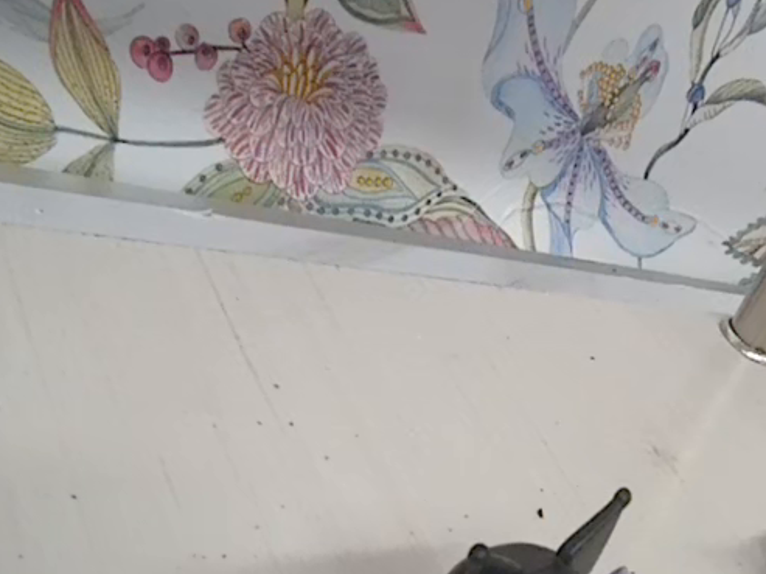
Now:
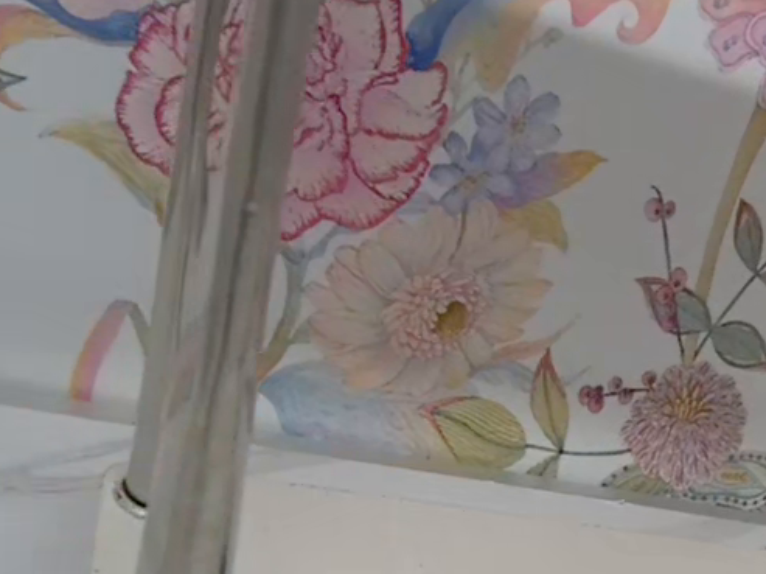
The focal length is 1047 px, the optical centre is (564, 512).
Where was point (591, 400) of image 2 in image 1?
[152, 60]
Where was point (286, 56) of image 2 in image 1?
out of view
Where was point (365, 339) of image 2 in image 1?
out of view
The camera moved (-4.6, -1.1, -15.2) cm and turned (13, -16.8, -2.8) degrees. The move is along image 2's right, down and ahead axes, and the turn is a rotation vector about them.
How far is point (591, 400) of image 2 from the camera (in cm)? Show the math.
Same point in image 1: (152, 60)
Lens distortion: small, but non-square pixels can throw off triangulation
Estimated depth ≈ 67.2 cm
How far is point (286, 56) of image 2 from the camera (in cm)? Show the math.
Same point in image 1: out of view, so can't triangulate
Estimated depth ≈ 16.5 cm
